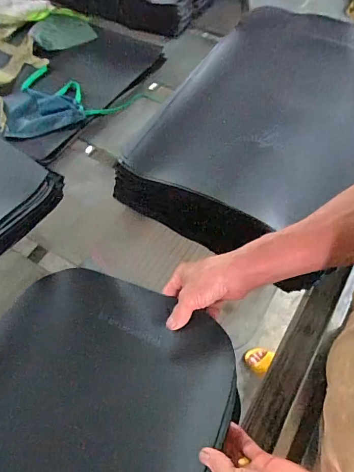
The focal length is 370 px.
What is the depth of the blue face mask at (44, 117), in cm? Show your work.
Endpoints: (2, 133), (84, 112)
True size ≈ 16.6 cm
Apparent size = √((84 - 2)² + (133 - 112)²) = 85 px
Distance = focal length × true size / apparent size = 370 × 16.6 / 85 = 72.3 cm
